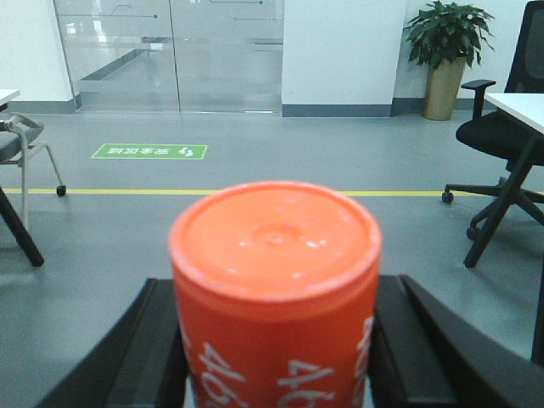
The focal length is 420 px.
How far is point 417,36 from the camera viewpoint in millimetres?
3500

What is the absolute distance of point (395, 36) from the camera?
3521mm

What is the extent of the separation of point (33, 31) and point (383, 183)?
119.73 inches

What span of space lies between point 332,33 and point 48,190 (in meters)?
2.445

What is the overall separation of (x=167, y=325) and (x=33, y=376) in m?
1.499

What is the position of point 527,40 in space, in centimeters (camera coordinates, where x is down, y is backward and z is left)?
(-73.1, -207.6, -124.6)

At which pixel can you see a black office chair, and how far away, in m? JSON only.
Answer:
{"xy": [501, 137], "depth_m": 1.830}

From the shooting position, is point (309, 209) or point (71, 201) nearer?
point (309, 209)

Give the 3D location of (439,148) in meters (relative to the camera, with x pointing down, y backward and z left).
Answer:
(-0.298, -3.072, -1.213)

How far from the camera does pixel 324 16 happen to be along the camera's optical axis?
343.1 centimetres

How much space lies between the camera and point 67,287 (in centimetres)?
167.4

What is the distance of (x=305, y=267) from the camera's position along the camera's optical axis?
78 mm

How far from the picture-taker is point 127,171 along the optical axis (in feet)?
8.868

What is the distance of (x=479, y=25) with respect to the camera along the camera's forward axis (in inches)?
131.97

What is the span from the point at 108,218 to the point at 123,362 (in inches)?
88.41

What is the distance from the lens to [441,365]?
8.4cm

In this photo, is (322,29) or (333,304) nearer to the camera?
(333,304)

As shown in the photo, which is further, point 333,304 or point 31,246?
point 31,246

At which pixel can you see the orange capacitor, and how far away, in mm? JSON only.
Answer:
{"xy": [274, 290], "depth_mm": 73}
